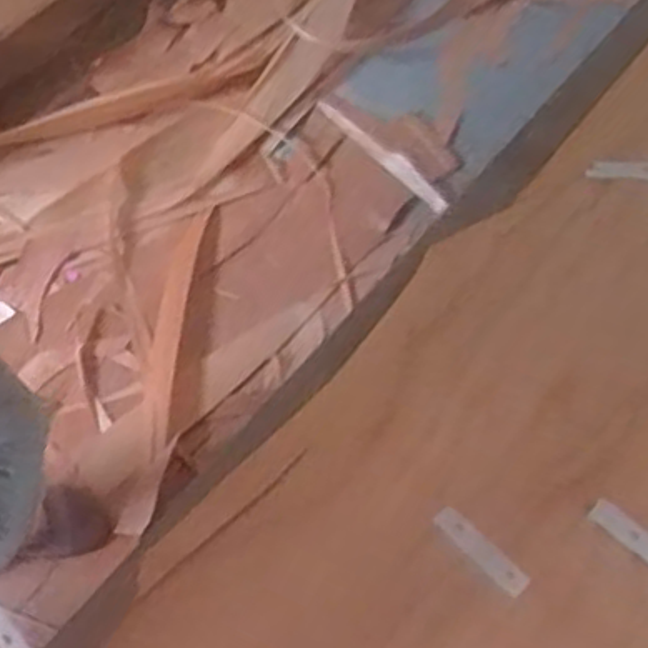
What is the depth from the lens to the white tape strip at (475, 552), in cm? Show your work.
Opposite edges: (438, 512), (523, 591)
Actual size parallel to the image plane ~ 5.8 cm
Apparent size = sqrt((523 - 438)**2 + (591 - 512)**2) = 116 px
Focal length ~ 970 px
Distance = focal length * actual size / apparent size = 970 * 5.8 / 116 = 48.5 cm
